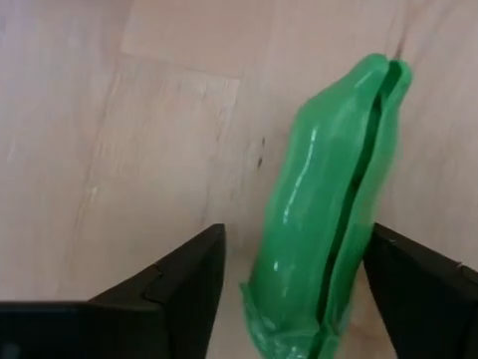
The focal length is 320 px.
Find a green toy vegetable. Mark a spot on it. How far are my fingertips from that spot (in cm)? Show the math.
Where the fingertips would meet: at (286, 239), depth ≈ 11.0 cm
Green toy vegetable: at (328, 208), depth ≈ 7.7 cm
Ahead = object depth - fingertip depth = 7.7 - 11.0 = -3.3 cm
Right of the fingertips ≈ 0.7 cm
Down from the fingertips ≈ -1.3 cm
Distance = √(ahead² + right² + down²) = √((-3.3)² + 0.7² + (-1.3)²) = 3.6 cm
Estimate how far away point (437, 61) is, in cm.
10.9
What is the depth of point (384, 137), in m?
0.077
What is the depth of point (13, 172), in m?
0.113
